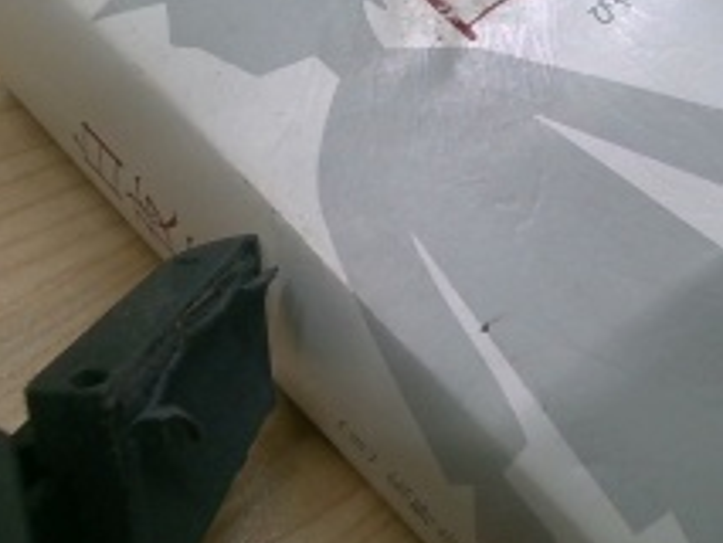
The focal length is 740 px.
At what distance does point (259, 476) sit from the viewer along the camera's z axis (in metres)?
0.119

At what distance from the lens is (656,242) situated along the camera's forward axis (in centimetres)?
9.1

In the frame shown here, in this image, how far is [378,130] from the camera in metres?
0.094

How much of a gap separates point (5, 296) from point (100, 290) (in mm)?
13

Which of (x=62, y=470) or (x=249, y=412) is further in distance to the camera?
(x=249, y=412)

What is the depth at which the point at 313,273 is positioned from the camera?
8.9 centimetres

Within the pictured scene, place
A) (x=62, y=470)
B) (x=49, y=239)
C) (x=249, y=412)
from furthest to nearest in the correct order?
(x=49, y=239) > (x=249, y=412) > (x=62, y=470)

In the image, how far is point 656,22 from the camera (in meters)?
0.107

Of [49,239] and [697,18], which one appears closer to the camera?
[697,18]

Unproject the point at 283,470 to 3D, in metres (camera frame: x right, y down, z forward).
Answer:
(-0.012, 0.031, 0.121)

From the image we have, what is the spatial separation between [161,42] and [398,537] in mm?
84

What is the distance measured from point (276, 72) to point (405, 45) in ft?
0.058

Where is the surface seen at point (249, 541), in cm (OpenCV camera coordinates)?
(-1.6, 4.0, 11.4)

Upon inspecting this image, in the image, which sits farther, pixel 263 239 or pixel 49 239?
pixel 49 239

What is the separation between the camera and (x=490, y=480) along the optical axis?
0.089 m

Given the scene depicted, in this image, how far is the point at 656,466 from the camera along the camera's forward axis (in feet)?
0.264

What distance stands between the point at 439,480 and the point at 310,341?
26mm

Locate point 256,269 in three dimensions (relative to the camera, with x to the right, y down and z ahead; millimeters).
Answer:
(-12, 0, 89)

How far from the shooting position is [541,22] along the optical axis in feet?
0.338

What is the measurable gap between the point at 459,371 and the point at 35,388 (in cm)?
4.4

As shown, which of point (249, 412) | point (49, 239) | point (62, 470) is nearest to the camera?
point (62, 470)

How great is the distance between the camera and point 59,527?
0.068 meters
